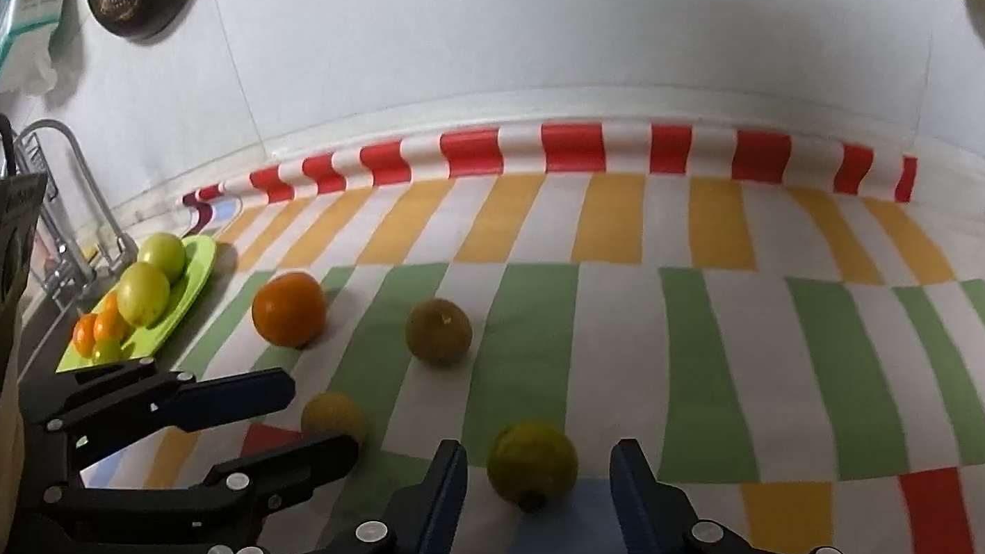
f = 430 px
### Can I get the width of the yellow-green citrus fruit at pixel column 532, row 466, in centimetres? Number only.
2.8

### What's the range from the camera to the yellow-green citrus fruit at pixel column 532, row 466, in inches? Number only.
4.8

